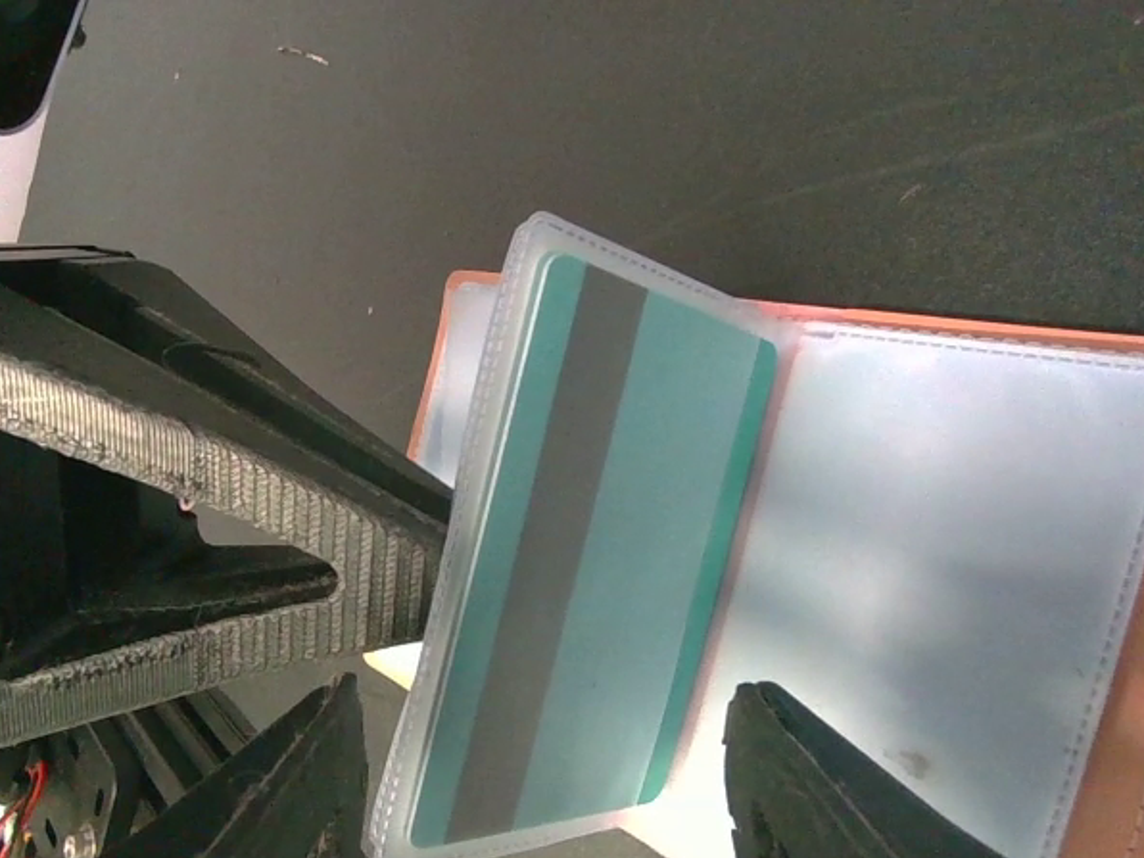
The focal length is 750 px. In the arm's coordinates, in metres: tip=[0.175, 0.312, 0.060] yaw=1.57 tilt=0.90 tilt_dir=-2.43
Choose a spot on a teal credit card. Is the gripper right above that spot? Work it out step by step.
Teal credit card: at (678, 555)
Going straight down, the gripper lands at: (716, 690)
Error right in the image ≈ 0.000 m
Error up in the image ≈ 0.023 m
Image right, in the arm's axes = (cos(yaw), sin(yaw)) = (cos(1.57), sin(1.57)) = (0.001, 1.000)
Image up, in the arm's axes = (-sin(yaw), cos(yaw)) = (-1.000, 0.001)
Move = error right · image right + error up · image up = 0.000 · (0.001, 1.000) + 0.023 · (-1.000, 0.001) = (-0.023, 0.000) m
Target = tip + move = (0.175, 0.312) + (-0.023, 0.000) = (0.152, 0.312) m
Distance to move = √((-0.023)² + 0.000²) = 0.023 m
Lined up (within 0.02 m)? 0.023 ≥ 0.02, so no
